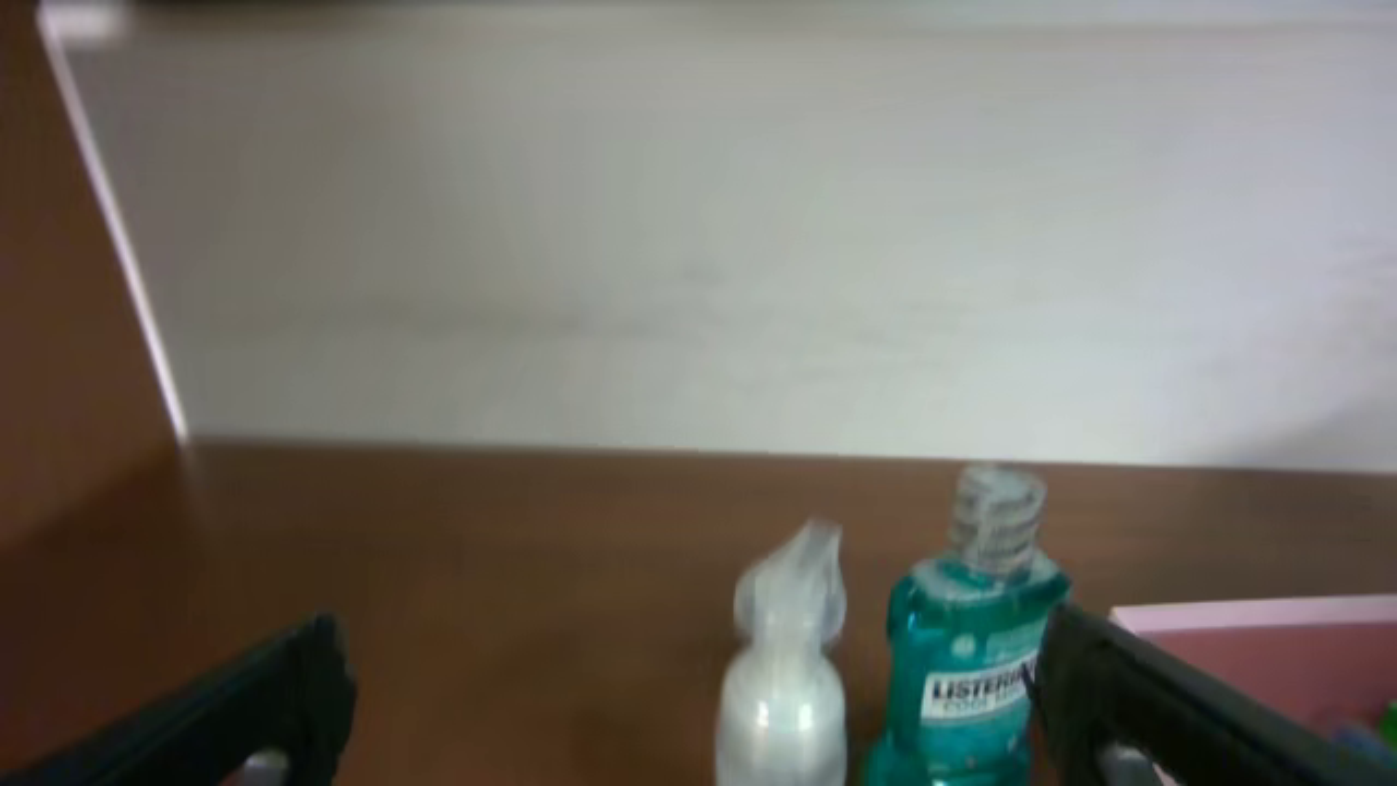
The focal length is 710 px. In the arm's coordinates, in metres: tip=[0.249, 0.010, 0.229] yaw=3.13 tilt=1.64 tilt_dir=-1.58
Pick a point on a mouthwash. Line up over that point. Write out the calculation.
Mouthwash: pixel (972, 601)
Going straight down, the gripper lands: below the image
Error right in the image ~ 0.106 m
Error up in the image ~ 0.146 m
Image right, in the arm's axes = (cos(yaw), sin(yaw)) = (cos(3.13), sin(3.13)) = (-1.000, 0.012)
Image up, in the arm's axes = (-sin(yaw), cos(yaw)) = (-0.012, -1.000)
Move = error right * image right + error up * image up = 0.106 * (-1.000, 0.012) + 0.146 * (-0.012, -1.000) = (-0.108, -0.145) m
New position = tip + move = (0.249, 0.010) + (-0.108, -0.145) = (0.141, -0.135) m
Length of the move = sqrt((-0.108)**2 + (-0.145)**2) = 0.181 m
Lined up before moving (within 0.02 m)? 0.181 >= 0.02, so no
